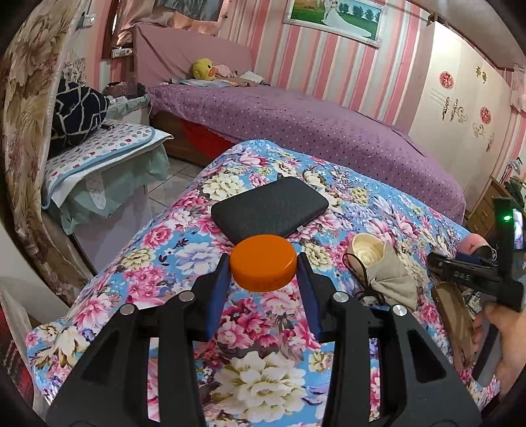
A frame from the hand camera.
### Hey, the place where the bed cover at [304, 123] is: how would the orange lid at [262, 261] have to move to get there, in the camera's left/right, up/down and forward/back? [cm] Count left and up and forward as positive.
(-19.5, 43.0, 77.3)

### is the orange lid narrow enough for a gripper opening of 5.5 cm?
yep

